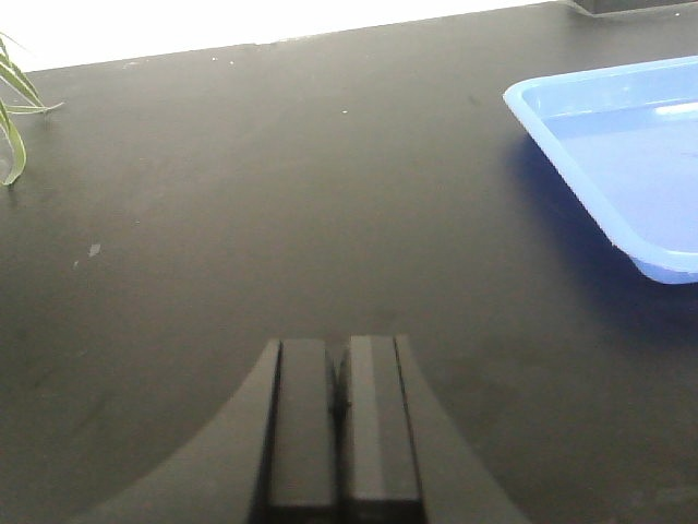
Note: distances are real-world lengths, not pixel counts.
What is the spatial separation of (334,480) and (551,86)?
0.442 m

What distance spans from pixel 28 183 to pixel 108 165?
0.071 metres

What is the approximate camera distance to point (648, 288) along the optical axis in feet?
0.930

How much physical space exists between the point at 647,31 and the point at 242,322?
57.8cm

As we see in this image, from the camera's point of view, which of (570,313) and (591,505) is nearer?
(591,505)

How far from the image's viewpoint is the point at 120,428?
0.256 metres

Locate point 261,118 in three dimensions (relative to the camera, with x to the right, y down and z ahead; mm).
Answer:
(-77, -122, 543)

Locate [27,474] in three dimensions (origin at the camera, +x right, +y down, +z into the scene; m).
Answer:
(-0.138, 0.105, 0.241)

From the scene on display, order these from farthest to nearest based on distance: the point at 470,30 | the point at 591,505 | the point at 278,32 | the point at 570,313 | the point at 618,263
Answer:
1. the point at 278,32
2. the point at 470,30
3. the point at 618,263
4. the point at 570,313
5. the point at 591,505

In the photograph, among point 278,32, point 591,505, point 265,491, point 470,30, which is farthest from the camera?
point 278,32

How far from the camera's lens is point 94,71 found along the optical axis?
747 millimetres

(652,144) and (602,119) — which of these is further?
(602,119)

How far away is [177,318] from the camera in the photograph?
0.314m

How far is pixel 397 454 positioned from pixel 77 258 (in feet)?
1.169

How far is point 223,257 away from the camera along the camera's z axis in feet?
1.175

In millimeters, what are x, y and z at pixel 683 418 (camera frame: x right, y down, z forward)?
(143, 74, 223)

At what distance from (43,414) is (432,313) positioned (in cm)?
20.4

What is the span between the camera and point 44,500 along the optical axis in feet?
0.753

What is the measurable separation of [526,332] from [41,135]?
0.538 meters

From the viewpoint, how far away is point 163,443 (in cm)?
24.6

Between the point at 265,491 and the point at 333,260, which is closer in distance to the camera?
the point at 265,491

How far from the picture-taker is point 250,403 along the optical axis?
0.089m

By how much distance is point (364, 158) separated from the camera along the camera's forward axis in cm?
44.5
